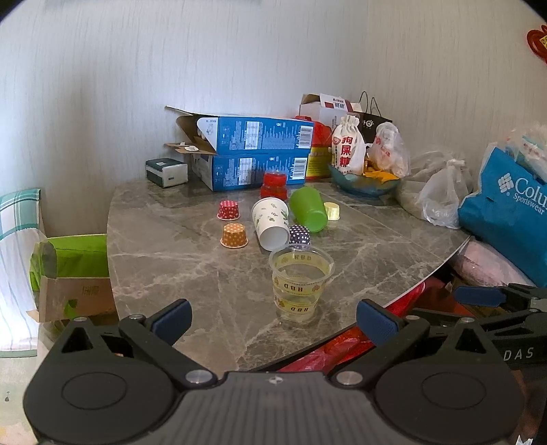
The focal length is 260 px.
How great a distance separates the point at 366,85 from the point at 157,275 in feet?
4.142

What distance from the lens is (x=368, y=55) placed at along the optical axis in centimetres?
97.4

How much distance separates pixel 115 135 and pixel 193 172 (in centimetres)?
30.8

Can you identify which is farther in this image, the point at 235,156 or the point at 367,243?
the point at 235,156

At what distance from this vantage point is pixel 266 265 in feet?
1.335

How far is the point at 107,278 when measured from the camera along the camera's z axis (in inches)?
18.93

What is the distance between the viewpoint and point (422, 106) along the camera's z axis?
33.94 inches

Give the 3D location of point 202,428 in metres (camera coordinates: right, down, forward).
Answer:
(-0.014, 0.038, 0.041)

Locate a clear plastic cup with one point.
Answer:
[300, 282]

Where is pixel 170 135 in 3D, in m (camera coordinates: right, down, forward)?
(-0.346, -0.355, 0.760)

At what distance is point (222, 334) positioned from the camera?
27.7cm

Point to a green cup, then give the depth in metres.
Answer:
(309, 209), 0.487 metres

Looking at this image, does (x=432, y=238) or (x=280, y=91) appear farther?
(x=280, y=91)

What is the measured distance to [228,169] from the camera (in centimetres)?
66.4

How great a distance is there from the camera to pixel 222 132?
0.597 metres

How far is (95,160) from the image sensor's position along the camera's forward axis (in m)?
0.644

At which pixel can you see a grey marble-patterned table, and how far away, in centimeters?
[164,260], 38.9 centimeters

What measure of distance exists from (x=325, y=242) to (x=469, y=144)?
81.0 centimetres

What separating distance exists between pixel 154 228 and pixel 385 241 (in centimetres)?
48.5

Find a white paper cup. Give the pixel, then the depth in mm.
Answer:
[270, 219], 426 mm

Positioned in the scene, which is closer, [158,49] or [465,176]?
[158,49]
